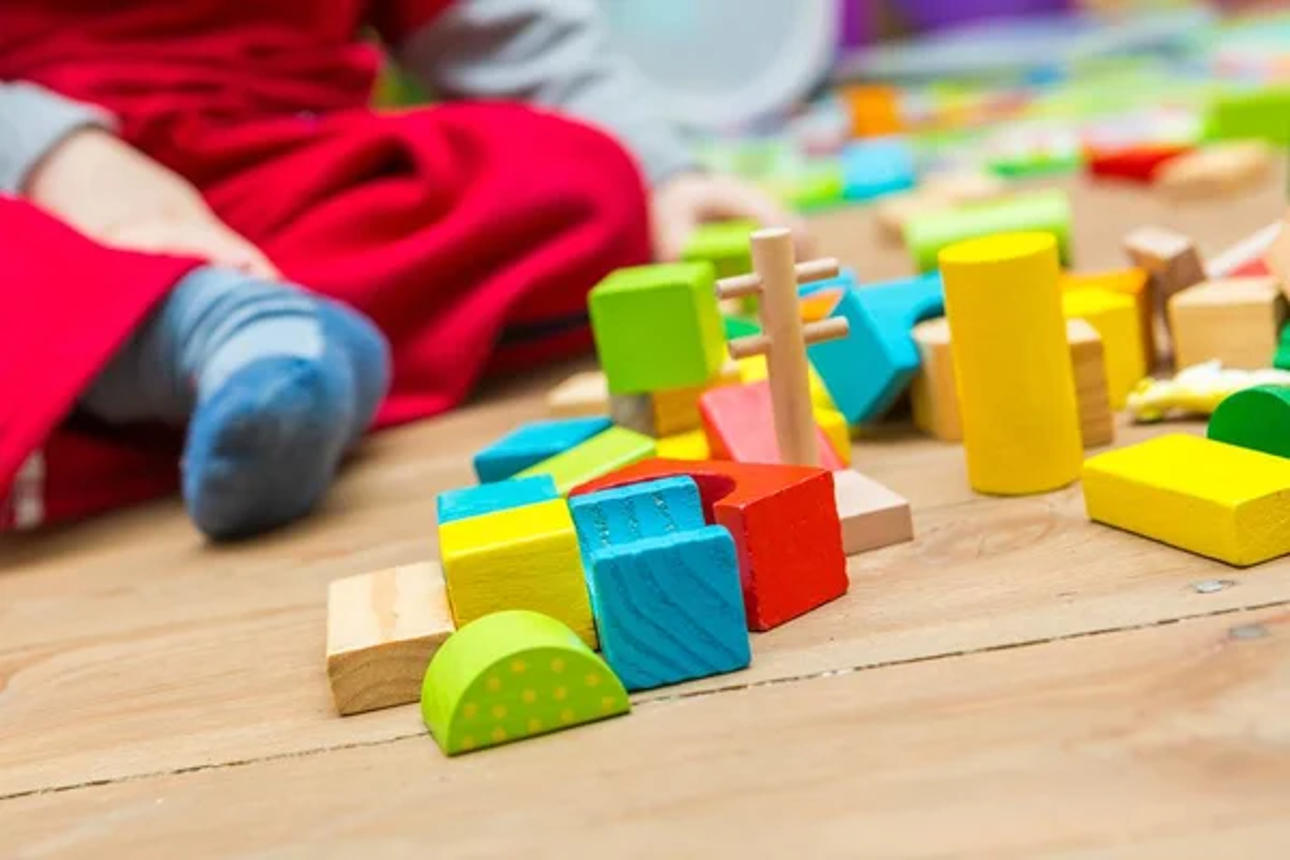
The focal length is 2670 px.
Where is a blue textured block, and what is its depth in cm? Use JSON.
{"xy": [669, 607], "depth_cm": 57.0}
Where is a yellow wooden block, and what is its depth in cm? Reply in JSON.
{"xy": [1013, 364], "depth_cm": 64.9}
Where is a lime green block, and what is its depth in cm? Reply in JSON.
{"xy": [514, 682], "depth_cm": 55.4}
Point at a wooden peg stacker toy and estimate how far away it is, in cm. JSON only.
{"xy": [785, 336], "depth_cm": 65.7}
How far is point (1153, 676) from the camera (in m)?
0.547
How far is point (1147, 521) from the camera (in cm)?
61.7
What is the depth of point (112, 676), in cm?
63.8
